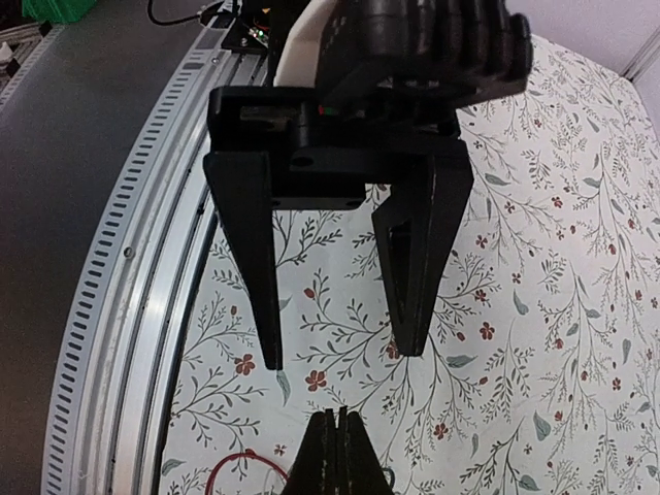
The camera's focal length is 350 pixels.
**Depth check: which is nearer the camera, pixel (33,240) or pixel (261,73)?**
pixel (33,240)

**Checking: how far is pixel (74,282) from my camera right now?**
~294 millimeters

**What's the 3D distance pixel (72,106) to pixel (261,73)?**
~276 millimeters

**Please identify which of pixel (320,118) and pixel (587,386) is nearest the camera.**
pixel (320,118)

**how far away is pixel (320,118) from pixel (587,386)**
~389 millimeters

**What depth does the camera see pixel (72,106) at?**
~374 millimeters

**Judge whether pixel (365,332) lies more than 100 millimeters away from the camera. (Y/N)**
Y

